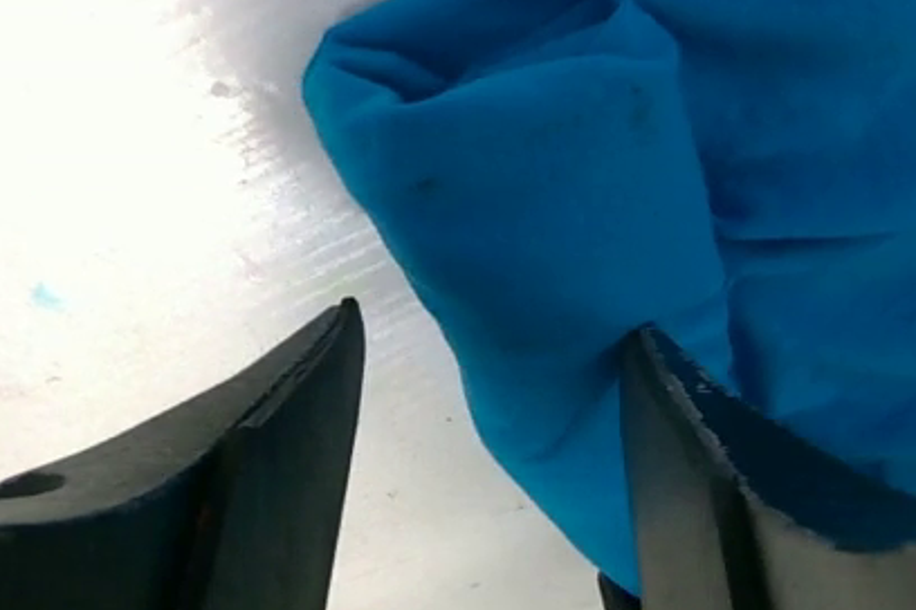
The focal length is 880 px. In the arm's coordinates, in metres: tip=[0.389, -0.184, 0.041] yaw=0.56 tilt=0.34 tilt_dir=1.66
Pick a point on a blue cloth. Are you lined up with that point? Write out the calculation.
Blue cloth: pixel (856, 93)
Going straight down, the gripper lands at: (491, 332)
Error right in the picture: about 0.067 m
Error up in the picture: about 0.032 m
Picture right, in the arm's axes = (cos(yaw), sin(yaw)) = (cos(0.56), sin(0.56)) = (0.847, 0.531)
Picture up, in the arm's axes = (-sin(yaw), cos(yaw)) = (-0.531, 0.847)
Move = error right * picture right + error up * picture up = 0.067 * (0.847, 0.531) + 0.032 * (-0.531, 0.847) = (0.040, 0.063) m
Goal = tip + move = (0.389, -0.184) + (0.040, 0.063) = (0.429, -0.121) m
Length of the move = sqrt(0.040^2 + 0.063^2) = 0.075 m
Lined up (within 0.02 m)? 0.075 >= 0.02, so no
